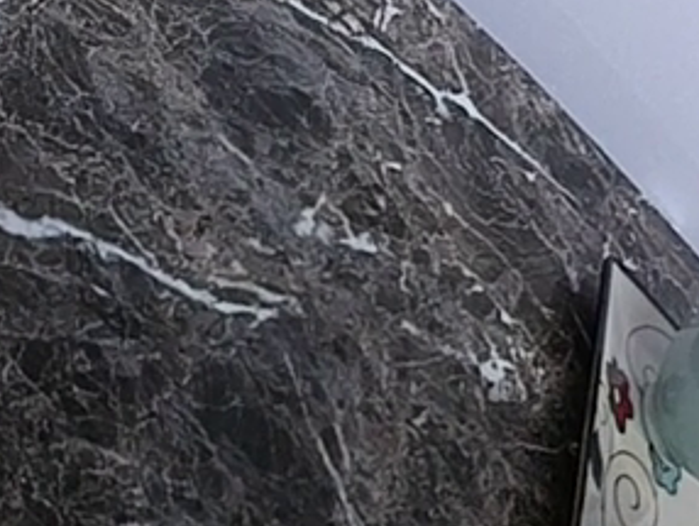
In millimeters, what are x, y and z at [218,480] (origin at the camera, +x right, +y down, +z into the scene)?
(-42, 69, 261)

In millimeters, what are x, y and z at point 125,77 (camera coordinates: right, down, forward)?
(-84, -70, 304)

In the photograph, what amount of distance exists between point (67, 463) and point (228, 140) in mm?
147

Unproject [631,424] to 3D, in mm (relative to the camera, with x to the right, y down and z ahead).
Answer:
(153, 86, 432)

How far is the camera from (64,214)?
26.2 cm

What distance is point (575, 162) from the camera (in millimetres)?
532

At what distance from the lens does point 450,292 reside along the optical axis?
0.38 metres

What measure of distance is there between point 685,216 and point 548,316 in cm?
28.2

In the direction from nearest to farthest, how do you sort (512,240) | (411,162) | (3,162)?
(3,162) → (411,162) → (512,240)

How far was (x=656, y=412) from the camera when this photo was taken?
427 mm

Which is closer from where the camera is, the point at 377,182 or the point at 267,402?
the point at 267,402

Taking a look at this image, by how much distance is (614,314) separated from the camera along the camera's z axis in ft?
1.48

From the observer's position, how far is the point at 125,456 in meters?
0.24

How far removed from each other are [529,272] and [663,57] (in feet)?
0.73

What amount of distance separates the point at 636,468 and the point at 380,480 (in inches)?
7.17

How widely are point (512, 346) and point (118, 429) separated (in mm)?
216

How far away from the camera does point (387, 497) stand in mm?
306

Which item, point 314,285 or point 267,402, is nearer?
point 267,402

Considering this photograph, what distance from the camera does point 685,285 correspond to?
0.59 metres

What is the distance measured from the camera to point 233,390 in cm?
28.0

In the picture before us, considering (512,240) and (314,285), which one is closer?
(314,285)

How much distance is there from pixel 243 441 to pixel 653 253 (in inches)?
15.45

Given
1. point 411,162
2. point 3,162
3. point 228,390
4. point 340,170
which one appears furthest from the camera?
point 411,162
